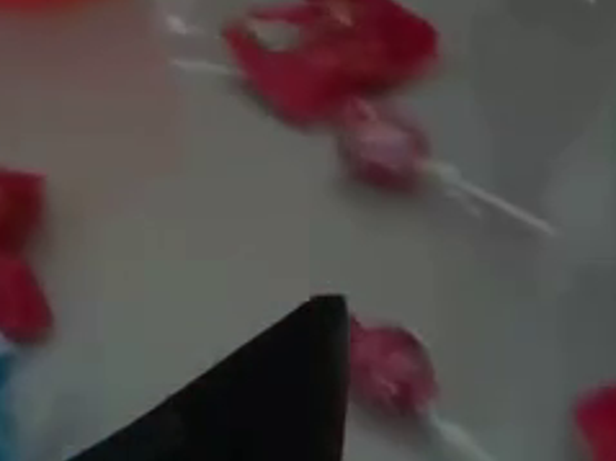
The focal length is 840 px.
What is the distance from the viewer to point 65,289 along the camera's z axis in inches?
10.16

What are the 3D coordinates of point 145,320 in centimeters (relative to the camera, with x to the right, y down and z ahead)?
(-4.5, 2.5, 24.7)

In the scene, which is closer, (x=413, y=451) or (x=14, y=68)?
(x=413, y=451)

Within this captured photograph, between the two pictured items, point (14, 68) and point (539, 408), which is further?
point (14, 68)

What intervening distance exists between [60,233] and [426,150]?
120mm

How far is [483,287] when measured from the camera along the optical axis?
0.813 feet

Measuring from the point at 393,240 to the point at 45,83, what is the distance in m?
0.17

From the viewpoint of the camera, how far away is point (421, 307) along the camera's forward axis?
243 millimetres

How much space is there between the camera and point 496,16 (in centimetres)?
38.7

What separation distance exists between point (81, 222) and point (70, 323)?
45 mm

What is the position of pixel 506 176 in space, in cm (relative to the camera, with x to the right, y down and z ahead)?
(7.1, -1.9, 29.0)

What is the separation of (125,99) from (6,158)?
52mm

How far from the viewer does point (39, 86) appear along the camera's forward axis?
13.78 inches

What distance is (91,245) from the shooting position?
273 millimetres

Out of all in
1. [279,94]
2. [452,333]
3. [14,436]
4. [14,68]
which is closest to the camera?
[14,436]

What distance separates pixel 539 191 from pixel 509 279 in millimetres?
47

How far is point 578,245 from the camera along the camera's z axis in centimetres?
26.0

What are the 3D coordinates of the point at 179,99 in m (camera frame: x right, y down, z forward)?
(-0.049, -0.052, 0.339)

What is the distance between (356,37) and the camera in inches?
13.38

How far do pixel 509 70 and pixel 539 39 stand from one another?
0.03 meters

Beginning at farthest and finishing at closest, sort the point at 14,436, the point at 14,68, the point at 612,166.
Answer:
1. the point at 14,68
2. the point at 612,166
3. the point at 14,436

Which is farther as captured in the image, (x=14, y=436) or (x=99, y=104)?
(x=99, y=104)

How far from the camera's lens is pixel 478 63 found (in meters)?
0.35
